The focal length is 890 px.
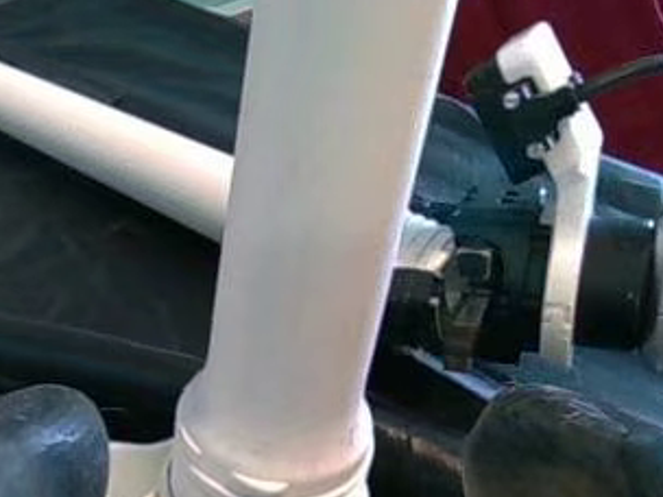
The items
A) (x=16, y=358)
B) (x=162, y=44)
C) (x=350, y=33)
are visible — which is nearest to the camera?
(x=350, y=33)

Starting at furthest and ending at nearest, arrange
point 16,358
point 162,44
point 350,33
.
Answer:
point 162,44 → point 16,358 → point 350,33

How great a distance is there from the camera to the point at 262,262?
0.178 metres

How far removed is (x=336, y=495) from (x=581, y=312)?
0.128 m

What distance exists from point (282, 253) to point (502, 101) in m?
0.157

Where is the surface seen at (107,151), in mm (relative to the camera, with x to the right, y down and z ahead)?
(-98, -43, 387)

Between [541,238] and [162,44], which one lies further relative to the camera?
[162,44]

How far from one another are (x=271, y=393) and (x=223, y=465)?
0.070ft

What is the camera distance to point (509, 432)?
0.313 ft

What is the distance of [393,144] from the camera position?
17.1cm

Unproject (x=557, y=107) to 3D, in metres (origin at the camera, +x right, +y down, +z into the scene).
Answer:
(0.073, -0.045, 0.308)

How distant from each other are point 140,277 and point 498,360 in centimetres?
13.8

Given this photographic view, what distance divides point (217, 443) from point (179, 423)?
0.014 meters

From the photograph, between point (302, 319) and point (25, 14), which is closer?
point (302, 319)

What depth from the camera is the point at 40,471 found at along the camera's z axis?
0.077m

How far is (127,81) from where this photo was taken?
19.33 inches

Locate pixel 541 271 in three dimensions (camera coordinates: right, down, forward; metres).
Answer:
(0.068, 0.008, 0.300)

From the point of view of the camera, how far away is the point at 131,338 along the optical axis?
0.309 meters

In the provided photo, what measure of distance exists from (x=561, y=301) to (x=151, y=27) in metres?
0.359

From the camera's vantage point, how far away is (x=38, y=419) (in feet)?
0.277

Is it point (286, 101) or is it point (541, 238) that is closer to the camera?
point (286, 101)

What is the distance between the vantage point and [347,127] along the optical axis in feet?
0.544

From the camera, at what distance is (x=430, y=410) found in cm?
29.9
